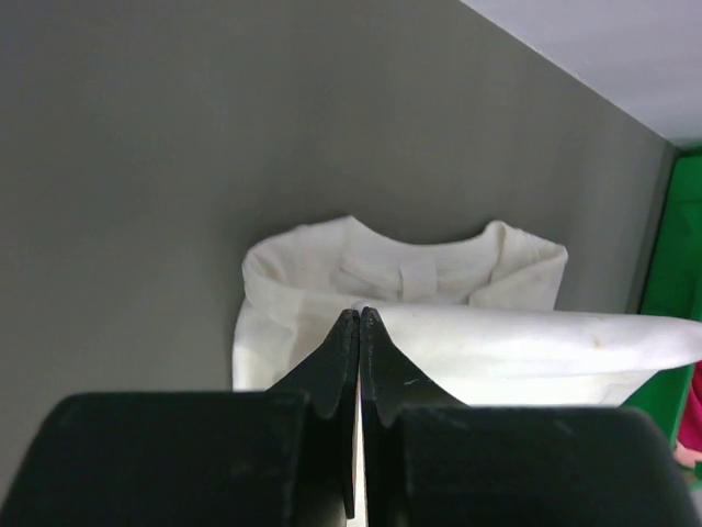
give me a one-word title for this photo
laundry
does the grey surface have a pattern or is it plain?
plain, no pattern
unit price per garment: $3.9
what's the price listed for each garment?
each garment is listed at $3.9.
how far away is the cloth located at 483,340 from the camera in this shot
189 mm.
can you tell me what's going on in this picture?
a black gripper is over a white garment on a grey surface, with part of a green container holding something pinkish-red at the right edge.
